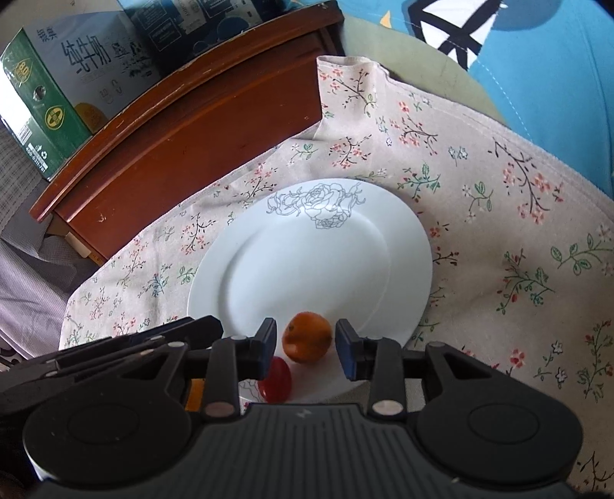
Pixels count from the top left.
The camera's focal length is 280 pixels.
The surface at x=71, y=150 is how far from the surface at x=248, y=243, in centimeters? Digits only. 26.0
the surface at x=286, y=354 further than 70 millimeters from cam yes
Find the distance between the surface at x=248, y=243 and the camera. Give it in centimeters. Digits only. 26.9
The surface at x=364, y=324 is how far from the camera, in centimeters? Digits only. 18.2
